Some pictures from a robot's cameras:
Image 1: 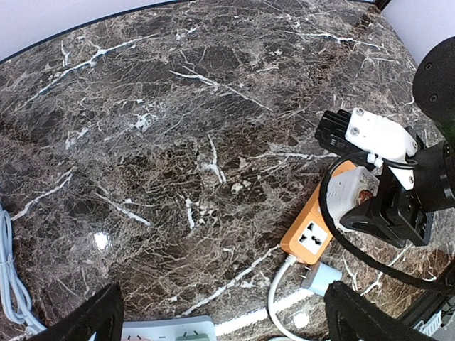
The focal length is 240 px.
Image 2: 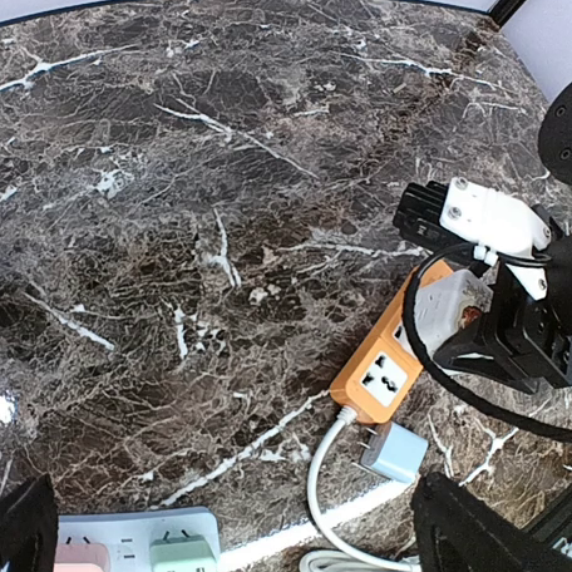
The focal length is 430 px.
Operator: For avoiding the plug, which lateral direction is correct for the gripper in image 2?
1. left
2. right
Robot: 2.
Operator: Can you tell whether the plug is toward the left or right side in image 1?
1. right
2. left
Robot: 1.
